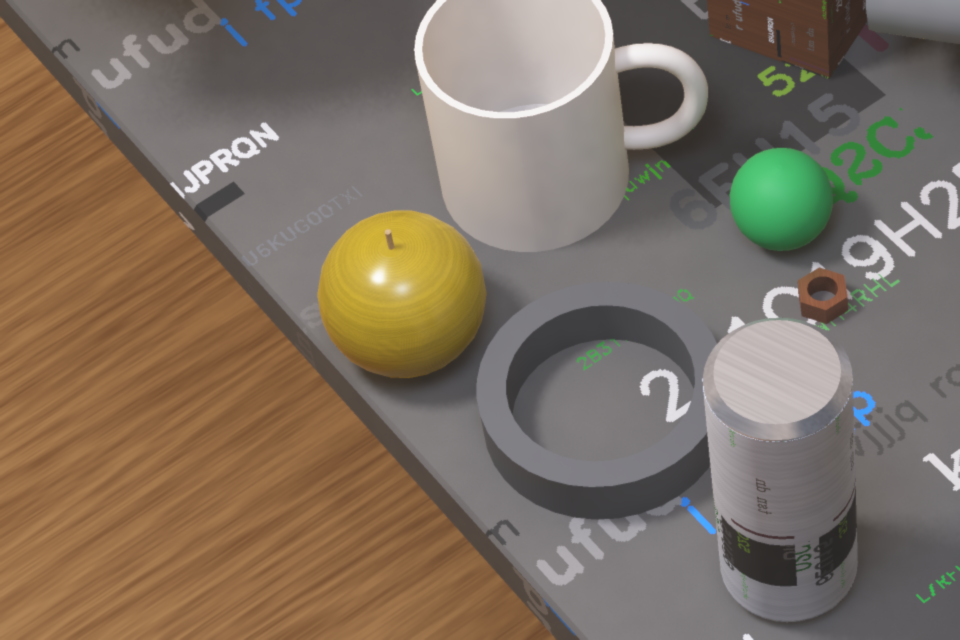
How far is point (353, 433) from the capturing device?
2373 mm

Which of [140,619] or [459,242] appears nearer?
[459,242]

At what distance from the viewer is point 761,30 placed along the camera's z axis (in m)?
1.323

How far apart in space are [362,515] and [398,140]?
1.022 metres

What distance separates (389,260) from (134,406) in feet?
4.023

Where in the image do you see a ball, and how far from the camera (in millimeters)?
[781,199], 1241 millimeters

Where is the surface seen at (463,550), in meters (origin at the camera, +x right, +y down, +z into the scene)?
(-0.012, 0.175, 2.299)

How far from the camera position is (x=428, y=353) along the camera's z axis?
122.1 centimetres

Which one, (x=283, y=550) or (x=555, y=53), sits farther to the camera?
(x=283, y=550)

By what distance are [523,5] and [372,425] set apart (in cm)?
18.8

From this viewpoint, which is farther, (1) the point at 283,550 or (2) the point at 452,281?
(1) the point at 283,550

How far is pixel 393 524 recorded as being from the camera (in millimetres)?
2319

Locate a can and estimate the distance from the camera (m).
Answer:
[783, 467], 1.076 m

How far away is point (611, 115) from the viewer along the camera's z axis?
1.253 meters

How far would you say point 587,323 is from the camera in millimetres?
1247

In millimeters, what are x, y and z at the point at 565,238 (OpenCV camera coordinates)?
(36, -34, 1284)

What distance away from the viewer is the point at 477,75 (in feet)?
4.281

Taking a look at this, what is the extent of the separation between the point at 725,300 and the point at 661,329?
0.041m

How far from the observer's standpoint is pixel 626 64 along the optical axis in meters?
1.245
